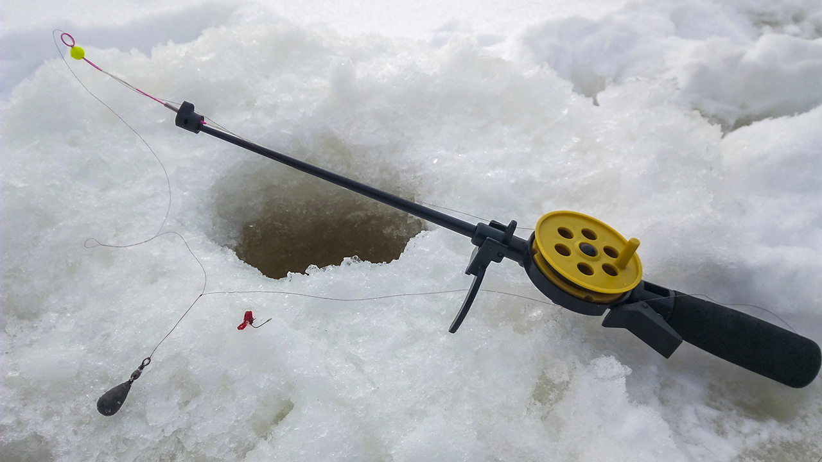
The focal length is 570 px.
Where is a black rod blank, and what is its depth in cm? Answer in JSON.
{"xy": [351, 184], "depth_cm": 30.1}
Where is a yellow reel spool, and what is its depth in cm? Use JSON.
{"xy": [585, 256], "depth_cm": 29.6}
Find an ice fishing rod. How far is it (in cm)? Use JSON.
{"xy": [560, 278], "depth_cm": 28.4}
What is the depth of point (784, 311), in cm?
32.9
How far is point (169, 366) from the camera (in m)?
0.296
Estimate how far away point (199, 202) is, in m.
0.369
